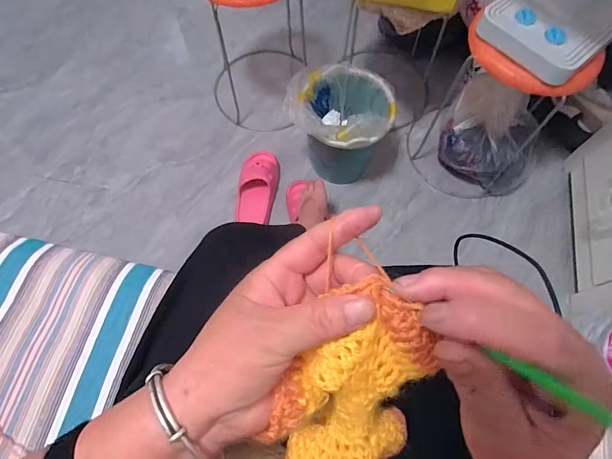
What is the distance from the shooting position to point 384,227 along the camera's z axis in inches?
45.13

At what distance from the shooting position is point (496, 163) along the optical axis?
105.6 cm

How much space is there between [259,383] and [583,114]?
1.37 m

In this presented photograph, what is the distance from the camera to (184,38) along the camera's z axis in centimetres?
143.8

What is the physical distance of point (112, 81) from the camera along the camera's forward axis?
4.403ft

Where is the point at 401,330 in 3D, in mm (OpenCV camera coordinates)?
(48, 51, 188)

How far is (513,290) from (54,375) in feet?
1.71

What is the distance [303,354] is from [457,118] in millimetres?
1154

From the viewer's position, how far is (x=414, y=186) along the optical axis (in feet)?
3.81

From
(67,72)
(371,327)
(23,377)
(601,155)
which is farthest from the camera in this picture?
(67,72)

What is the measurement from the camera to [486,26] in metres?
0.83

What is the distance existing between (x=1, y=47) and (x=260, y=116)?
1160 mm

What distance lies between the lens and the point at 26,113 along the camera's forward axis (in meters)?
1.31

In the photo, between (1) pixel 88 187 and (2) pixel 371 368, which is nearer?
(2) pixel 371 368

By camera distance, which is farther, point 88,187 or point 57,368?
point 88,187

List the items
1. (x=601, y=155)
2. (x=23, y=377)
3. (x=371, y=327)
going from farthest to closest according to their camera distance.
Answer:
(x=601, y=155) → (x=23, y=377) → (x=371, y=327)

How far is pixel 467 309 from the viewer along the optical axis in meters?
0.15

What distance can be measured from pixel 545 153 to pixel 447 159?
40.0 centimetres

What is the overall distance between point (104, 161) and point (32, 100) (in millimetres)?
460

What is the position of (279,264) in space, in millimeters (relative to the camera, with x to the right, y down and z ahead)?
(-15, 20, 216)

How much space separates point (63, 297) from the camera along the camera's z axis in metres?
0.50

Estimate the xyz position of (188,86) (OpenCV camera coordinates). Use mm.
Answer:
(-425, -514, 1347)

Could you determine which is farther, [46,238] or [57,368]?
[46,238]
